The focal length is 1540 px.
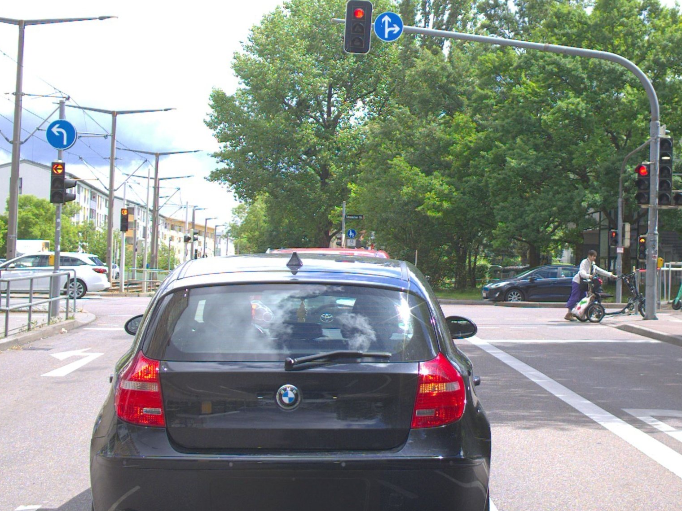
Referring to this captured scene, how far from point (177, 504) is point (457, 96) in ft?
221

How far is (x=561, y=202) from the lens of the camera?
57.3 meters

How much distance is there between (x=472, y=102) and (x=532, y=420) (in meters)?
59.9

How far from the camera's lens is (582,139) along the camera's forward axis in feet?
211

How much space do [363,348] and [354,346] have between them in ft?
0.18

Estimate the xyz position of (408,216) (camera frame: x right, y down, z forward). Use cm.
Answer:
(304, -175, 6898)

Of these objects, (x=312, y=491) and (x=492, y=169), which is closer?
(x=312, y=491)

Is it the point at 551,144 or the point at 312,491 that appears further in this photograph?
the point at 551,144

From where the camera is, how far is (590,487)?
9.58m

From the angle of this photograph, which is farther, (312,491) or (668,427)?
(668,427)

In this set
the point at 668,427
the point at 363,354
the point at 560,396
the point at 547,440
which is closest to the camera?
the point at 363,354

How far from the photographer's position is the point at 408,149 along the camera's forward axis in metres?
74.9

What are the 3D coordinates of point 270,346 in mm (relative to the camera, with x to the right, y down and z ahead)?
(-346, 443, 7586)

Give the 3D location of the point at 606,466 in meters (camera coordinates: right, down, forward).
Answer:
(1.81, 1.44, 10.49)

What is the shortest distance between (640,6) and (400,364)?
5603 centimetres

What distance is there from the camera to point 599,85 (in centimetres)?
5868

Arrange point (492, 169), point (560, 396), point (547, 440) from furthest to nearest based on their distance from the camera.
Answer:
point (492, 169) > point (560, 396) > point (547, 440)

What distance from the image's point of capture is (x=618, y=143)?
57.8 m

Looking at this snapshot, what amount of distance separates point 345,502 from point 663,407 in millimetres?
9120

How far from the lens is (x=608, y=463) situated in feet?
35.1

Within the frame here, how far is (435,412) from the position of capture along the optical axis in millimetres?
6145

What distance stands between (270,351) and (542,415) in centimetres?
664

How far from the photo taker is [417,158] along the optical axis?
6621cm
